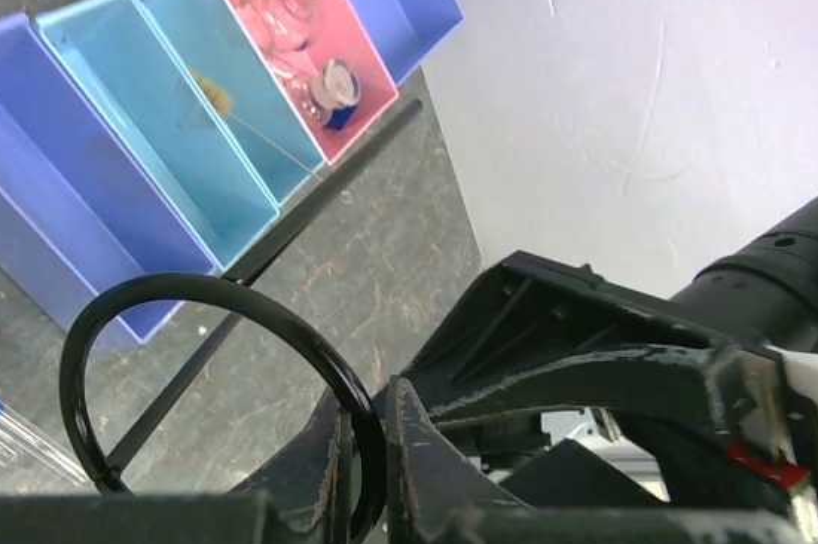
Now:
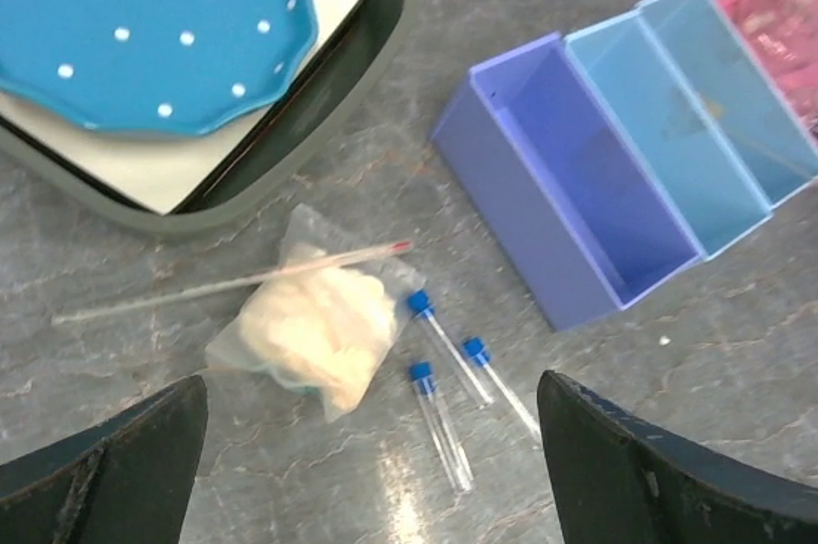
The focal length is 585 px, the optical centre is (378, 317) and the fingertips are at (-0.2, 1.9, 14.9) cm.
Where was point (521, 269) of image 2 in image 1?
[27, 291]
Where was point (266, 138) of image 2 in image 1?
out of view
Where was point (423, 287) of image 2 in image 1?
out of view
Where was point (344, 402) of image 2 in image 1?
out of view
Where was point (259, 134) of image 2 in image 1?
out of view
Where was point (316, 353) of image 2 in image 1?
out of view
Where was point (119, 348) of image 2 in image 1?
out of view
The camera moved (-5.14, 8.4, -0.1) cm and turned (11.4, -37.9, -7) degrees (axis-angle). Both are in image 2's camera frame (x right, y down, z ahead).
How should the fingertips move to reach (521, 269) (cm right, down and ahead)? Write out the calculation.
In image 1: (27, 291)
Lens distortion: small
Corrected for the turn = (27, 291) rotated by (-11.4, 37.9, 7) degrees = (447, 393)
Disparity in y = 393 - 269 = 124 px
Pixels from centre = 393 - 317 = 76 px
Depth = (focal length · move down - pixels from centre · move ahead) / disparity = (585 · 8.4 - 76 · (-0.1)) / 124 = (4914 - (-7.6)) / 124 = 4921.6 / 124 = 39.7 cm
Right of the camera = (x - centre x) · depth / focal length = (521 - 378) · 39.7 / 585 = 9.7 cm
Down from the camera = (y - centre y) · depth / focal length = (269 - 317) · 39.7 / 585 = -3.3 cm
Offset = (right, down, depth) - fingertips = (9.7, -3.3, 39.7) - (-0.2, 1.9, 14.9) = (9.9, -5.2, 24.8) cm
Between the fingers? no
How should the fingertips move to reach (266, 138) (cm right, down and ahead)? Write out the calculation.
In image 1: out of view, so can't triangulate
Estimated depth ≈ 36.1 cm
Right of the camera = (x - centre x) · depth / focal length = (266 - 378) · 36.1 / 585 = -6.9 cm
Down from the camera = (y - centre y) · depth / focal length = (138 - 317) · 36.1 / 585 = -11.0 cm
Offset = (right, down, depth) - fingertips = (-6.9, -11.0, 36.1) - (-0.2, 1.9, 14.9) = (-6.7, -12.9, 21.2) cm
Between the fingers? no
